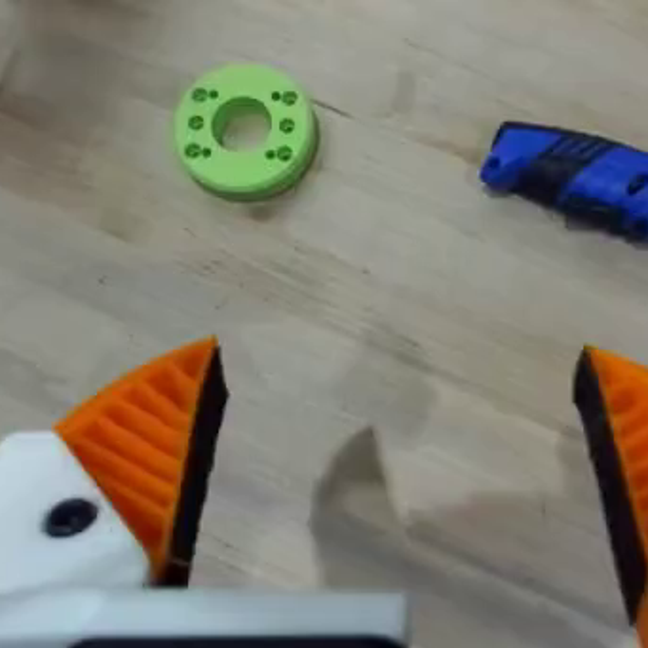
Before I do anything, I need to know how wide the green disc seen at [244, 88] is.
88 millimetres

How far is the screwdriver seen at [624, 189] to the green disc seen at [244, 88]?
242 millimetres

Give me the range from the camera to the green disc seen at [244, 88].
441 millimetres

